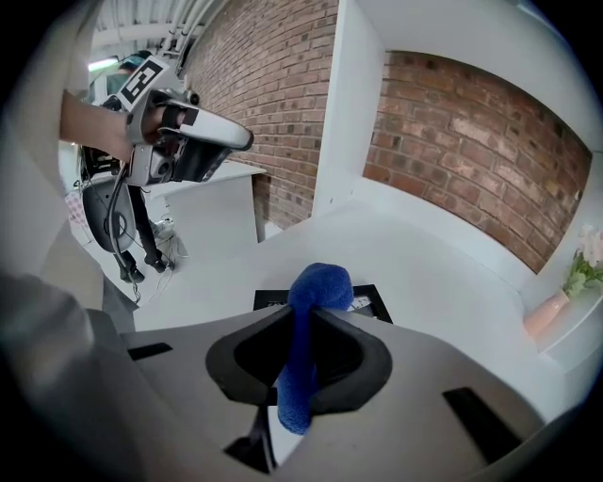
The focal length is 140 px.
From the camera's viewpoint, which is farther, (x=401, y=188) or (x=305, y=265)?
(x=401, y=188)

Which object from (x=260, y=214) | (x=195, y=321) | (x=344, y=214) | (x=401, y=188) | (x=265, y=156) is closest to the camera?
(x=195, y=321)

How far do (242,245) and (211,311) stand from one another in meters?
0.881

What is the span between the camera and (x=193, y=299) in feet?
0.463

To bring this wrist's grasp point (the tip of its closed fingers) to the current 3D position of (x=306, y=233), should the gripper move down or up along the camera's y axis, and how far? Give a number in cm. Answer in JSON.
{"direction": "up", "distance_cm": 6.0}

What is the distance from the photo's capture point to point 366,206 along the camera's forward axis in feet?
1.391

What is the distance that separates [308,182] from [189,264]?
1223mm

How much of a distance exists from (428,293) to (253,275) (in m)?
0.271

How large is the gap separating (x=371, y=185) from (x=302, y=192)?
15.27 inches

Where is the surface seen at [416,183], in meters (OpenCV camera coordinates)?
(0.373, -0.179, 0.382)

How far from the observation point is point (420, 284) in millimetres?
194

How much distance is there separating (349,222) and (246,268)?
24.9 centimetres

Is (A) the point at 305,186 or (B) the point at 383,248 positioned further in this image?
(A) the point at 305,186

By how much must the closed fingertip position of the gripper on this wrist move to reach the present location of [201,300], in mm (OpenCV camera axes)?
(-115, 23, 36)

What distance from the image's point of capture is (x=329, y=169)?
280mm

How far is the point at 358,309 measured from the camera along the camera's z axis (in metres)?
0.153

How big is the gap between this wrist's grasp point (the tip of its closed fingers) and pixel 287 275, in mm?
87

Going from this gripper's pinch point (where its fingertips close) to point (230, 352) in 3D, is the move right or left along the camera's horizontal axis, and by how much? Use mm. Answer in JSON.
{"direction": "left", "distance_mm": 24}

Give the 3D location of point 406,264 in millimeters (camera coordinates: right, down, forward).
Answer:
(193, 50, 232)

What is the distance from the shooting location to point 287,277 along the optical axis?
19.0cm

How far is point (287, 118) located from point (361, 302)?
79.9cm

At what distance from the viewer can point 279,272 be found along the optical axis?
0.195m

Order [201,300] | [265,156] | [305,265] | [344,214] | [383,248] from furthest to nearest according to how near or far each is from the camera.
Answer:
[265,156] → [344,214] → [383,248] → [305,265] → [201,300]

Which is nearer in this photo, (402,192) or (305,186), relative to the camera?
(402,192)

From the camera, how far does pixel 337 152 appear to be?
0.274 meters

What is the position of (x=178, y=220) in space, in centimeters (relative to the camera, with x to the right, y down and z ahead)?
(-61.2, -8.2, 57.5)

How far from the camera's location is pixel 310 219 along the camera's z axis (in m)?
0.324
